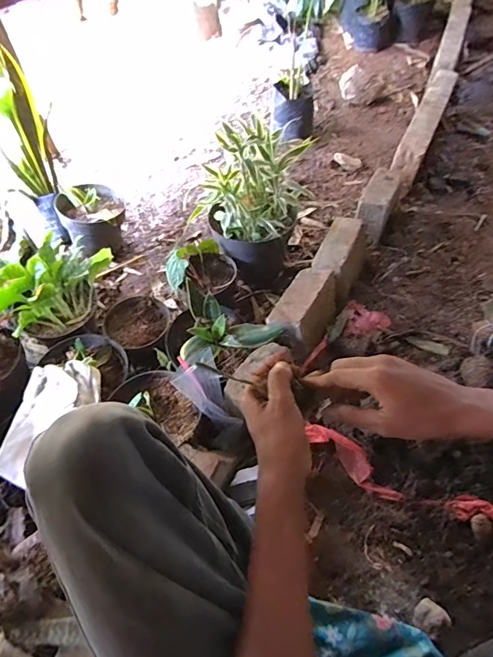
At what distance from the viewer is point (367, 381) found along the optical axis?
1.289ft

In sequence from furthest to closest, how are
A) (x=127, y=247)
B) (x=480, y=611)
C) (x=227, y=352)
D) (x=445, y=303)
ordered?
1. (x=127, y=247)
2. (x=445, y=303)
3. (x=227, y=352)
4. (x=480, y=611)

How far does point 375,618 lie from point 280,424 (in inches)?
13.18

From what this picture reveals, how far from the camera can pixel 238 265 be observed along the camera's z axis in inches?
41.87

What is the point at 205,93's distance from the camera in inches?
73.63

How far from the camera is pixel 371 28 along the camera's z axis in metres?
2.025

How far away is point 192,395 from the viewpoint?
0.756 m

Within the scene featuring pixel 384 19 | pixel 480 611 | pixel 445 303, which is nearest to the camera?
pixel 480 611

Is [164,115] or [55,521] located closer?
[55,521]

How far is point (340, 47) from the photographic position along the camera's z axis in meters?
2.147

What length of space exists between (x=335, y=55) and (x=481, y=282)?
62.91 inches

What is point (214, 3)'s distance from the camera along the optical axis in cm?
210.3

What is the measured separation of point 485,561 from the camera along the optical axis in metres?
0.687

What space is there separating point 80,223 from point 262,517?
969mm

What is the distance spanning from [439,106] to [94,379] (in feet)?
4.639

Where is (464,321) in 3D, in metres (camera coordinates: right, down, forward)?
(0.525, -0.016, 1.023)

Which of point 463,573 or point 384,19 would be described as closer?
point 463,573

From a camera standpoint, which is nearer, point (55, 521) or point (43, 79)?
point (55, 521)

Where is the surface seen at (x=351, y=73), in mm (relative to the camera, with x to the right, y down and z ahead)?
(411, -999, 1668)

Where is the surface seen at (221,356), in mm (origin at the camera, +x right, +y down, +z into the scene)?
(-51, 57, 875)

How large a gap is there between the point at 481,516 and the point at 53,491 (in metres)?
0.697

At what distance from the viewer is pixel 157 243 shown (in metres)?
1.267

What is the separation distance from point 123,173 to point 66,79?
39.36 inches
